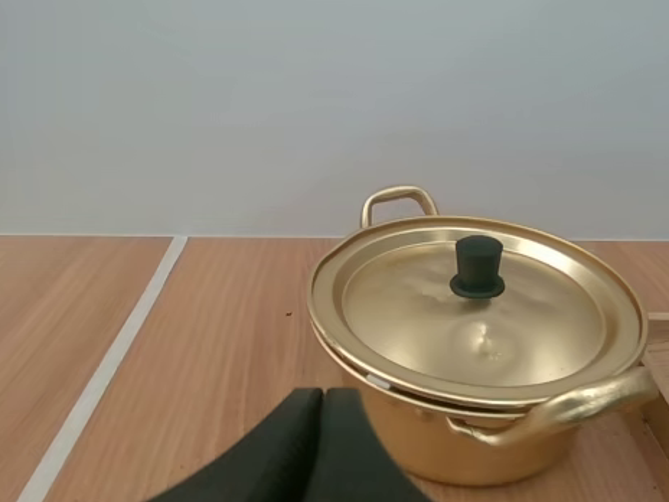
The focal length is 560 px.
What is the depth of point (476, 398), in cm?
21.8
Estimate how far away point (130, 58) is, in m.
0.411
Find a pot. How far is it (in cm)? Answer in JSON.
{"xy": [483, 335], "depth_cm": 25.8}
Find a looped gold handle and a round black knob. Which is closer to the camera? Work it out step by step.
Looped gold handle: pixel (630, 388), depth: about 20.2 cm
Round black knob: pixel (477, 280), depth: about 27.6 cm
Comparison: 20.2 < 27.6
Closer to the camera: looped gold handle
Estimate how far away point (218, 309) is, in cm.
39.6
